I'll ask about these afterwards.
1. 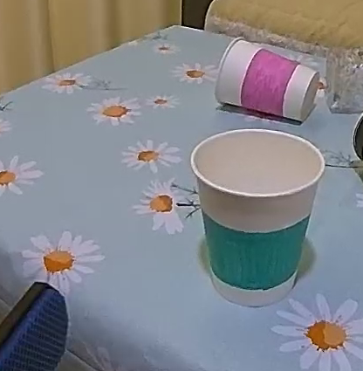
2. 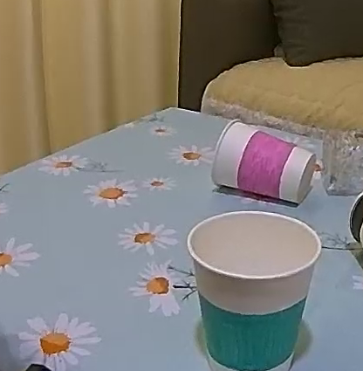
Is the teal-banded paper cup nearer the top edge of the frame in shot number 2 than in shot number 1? No.
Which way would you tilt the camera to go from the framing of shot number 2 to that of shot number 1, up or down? Down.
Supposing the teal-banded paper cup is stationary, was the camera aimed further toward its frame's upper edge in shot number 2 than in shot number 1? Yes.
